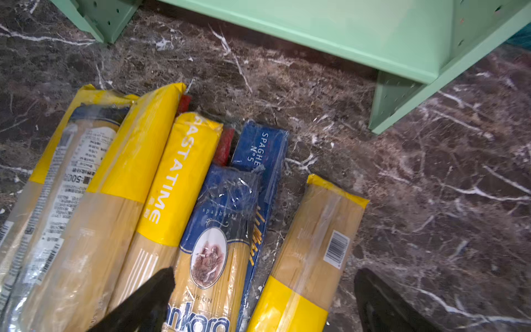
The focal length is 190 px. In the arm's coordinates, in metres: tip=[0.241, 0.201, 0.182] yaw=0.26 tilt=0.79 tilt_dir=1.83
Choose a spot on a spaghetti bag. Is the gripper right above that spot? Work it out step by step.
Spaghetti bag: pixel (301, 285)
Where the gripper would land: (261, 254)
Gap right in the image ≈ 0.049 m
Gap up in the image ≈ -0.034 m
Image right, in the arm's axes = (cos(yaw), sin(yaw)) = (cos(0.26), sin(0.26)) = (0.966, 0.257)
Image up, in the arm's axes = (-sin(yaw), cos(yaw)) = (-0.257, 0.966)
Move = gap right × image right + gap up × image up = 0.049 × (0.966, 0.257) + (-0.034) × (-0.257, 0.966) = (0.056, -0.020) m
New position = tip + move = (0.241, 0.201) + (0.056, -0.020) = (0.297, 0.181) m
Length of the move = √(0.056² + (-0.020)²) = 0.059 m
Lined up (within 0.02 m)? 0.059 ≥ 0.02, so no
